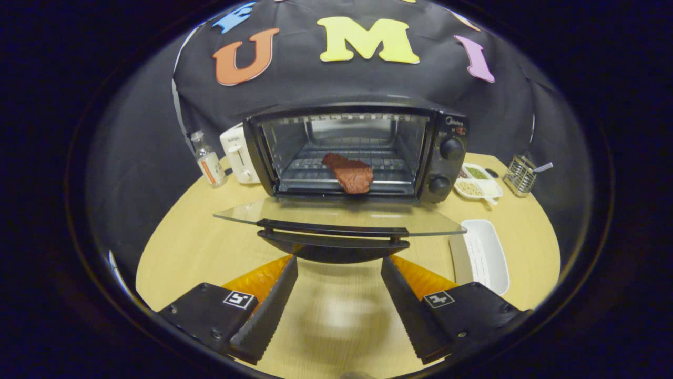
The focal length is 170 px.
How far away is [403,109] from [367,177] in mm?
138

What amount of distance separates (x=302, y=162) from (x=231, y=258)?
26.9 centimetres

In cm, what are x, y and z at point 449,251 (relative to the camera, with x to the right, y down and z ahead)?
(17.1, 10.7, 21.0)

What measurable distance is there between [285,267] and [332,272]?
4.29 inches

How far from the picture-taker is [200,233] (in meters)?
0.260

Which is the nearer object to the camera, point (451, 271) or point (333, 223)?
point (451, 271)

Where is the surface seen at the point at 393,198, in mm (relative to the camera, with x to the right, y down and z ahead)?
(93, 13, 295)

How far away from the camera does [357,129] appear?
1.443 feet

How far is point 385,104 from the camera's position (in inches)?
7.44

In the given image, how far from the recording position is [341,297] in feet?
0.561

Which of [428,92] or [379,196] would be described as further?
[428,92]

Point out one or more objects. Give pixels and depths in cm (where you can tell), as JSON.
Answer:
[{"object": "toaster oven", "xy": [357, 152], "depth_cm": 40.7}, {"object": "round wooden bench", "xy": [210, 247], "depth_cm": 23.2}, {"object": "door handle", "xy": [332, 228]}, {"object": "food", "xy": [353, 174], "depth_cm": 28.4}]

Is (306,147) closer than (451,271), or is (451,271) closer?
(451,271)

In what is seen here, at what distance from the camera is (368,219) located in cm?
28.9

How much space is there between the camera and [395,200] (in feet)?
0.952

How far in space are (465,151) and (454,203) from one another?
0.152 meters

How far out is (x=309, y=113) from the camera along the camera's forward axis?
0.687ft

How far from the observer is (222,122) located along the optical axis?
1.690ft
